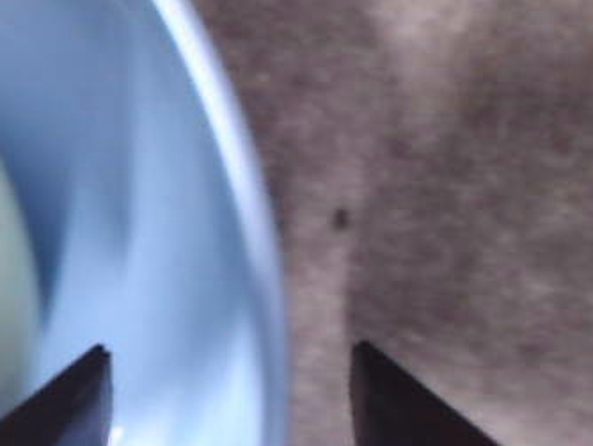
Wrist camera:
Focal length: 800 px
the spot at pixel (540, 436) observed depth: 124 mm
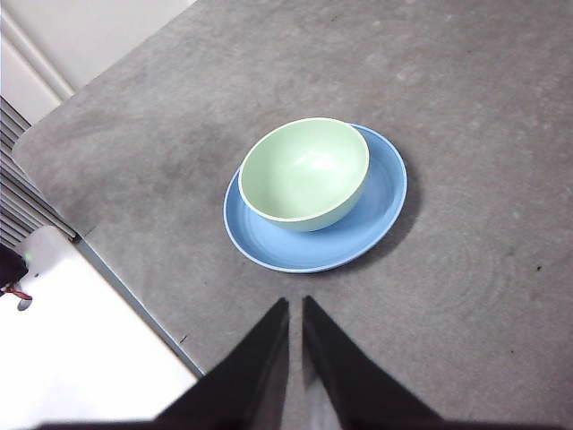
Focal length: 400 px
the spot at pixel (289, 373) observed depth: 350 mm
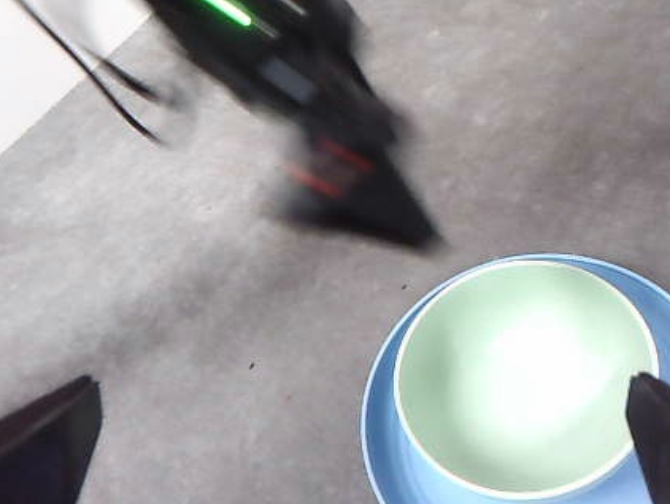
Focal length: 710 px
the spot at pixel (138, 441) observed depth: 508 mm
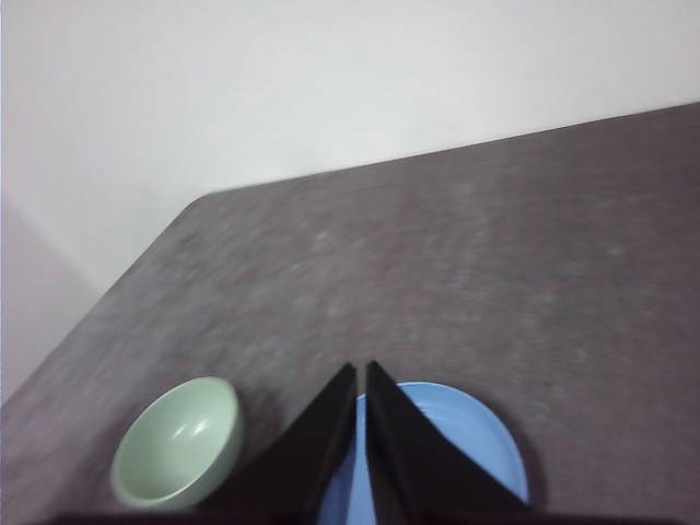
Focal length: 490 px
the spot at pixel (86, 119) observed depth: 1024 mm
